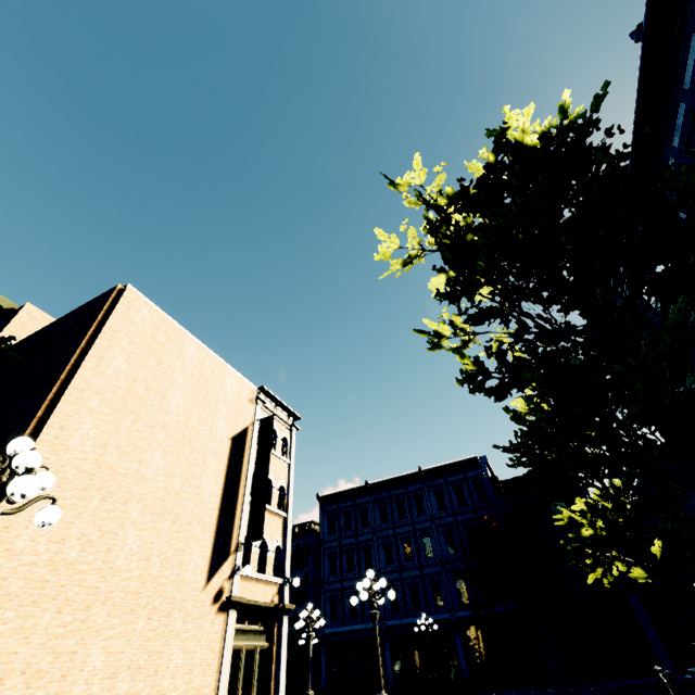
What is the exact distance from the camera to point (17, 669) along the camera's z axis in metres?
6.60

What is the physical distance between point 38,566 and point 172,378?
6194mm

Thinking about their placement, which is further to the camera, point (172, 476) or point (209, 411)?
point (209, 411)

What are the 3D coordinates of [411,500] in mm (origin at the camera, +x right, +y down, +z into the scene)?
(5330, 12801, 29156)

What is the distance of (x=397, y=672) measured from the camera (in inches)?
902

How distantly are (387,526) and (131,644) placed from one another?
23.3 meters

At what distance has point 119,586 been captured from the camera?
8.63 metres

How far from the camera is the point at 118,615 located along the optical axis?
840 centimetres

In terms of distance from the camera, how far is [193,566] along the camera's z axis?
34.9ft

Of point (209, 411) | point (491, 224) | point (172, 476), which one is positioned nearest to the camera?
point (491, 224)

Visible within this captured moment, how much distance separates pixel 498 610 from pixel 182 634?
18609mm

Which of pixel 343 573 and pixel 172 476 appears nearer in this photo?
pixel 172 476

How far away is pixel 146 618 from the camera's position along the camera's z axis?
8914 millimetres

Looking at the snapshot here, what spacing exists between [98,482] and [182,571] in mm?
3714

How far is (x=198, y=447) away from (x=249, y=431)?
308 cm

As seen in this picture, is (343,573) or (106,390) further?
(343,573)

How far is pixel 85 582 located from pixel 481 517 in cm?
2506

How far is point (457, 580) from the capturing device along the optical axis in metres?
24.4

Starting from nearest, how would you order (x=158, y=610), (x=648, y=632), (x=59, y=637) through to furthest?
(x=59, y=637) < (x=158, y=610) < (x=648, y=632)

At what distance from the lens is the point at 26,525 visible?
24.4ft

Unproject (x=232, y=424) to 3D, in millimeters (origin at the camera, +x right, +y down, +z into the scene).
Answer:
(-4791, 3201, 14531)

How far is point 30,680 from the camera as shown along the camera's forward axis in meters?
6.70

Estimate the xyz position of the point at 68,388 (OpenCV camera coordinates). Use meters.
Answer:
(-7.37, 1.08, 9.20)
